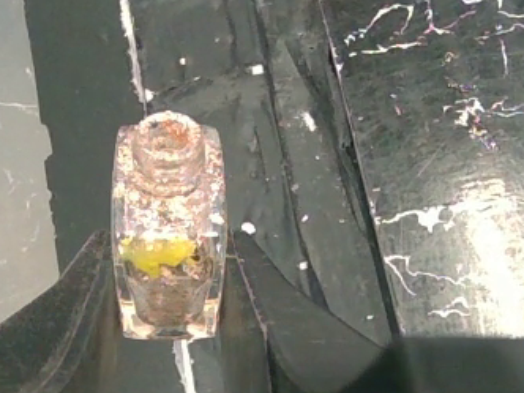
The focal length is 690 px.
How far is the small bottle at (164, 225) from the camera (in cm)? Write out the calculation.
Physical span ≈ 2.0 cm
Edges: (112, 225), (224, 225)
Apparent span = 224 - 112 = 112 px
Depth = focal length · physical span / apparent span = 690 · 2.0 / 112 = 12.3 cm
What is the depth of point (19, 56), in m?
0.363
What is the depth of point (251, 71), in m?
0.338
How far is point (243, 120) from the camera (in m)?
0.333
